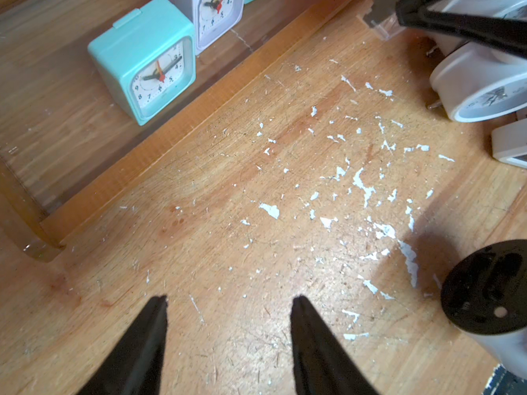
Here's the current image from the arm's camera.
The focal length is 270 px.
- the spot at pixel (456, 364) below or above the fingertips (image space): Below.
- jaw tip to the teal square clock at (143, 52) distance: 134 millimetres.
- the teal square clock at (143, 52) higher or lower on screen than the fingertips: Higher.
